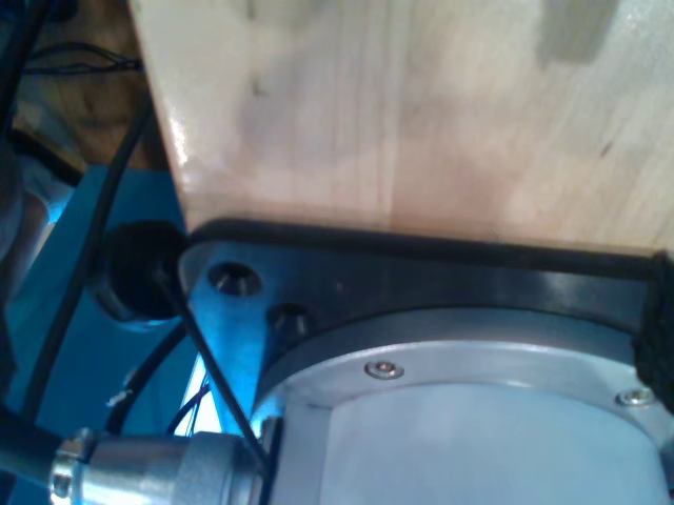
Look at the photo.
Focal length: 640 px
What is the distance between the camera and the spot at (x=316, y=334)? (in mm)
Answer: 142mm.
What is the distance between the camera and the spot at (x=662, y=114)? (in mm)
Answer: 104mm.
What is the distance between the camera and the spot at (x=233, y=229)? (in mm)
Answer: 133mm.
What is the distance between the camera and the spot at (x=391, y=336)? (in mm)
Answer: 131mm.
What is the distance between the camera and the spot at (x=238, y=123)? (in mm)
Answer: 116mm.
